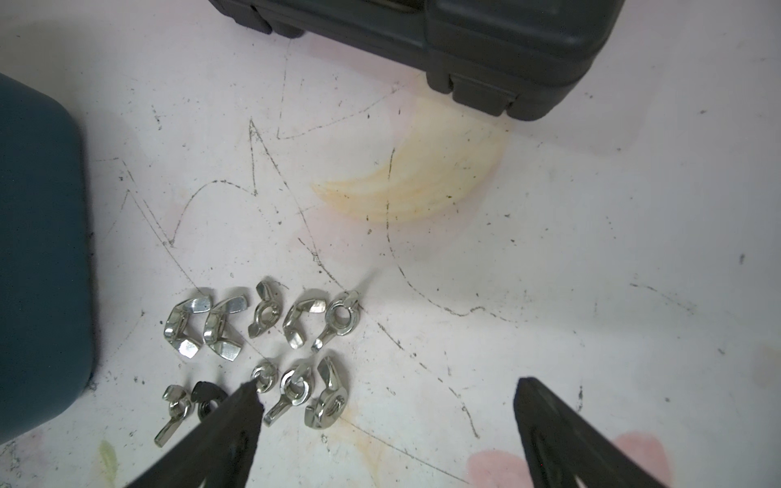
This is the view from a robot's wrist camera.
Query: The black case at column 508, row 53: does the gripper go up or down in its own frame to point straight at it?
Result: Up
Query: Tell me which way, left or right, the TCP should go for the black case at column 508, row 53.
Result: Right
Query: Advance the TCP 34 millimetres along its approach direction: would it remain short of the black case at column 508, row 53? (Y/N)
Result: Y
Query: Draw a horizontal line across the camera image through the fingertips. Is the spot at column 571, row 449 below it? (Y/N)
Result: Y
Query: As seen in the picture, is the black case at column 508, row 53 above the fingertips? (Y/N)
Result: Y
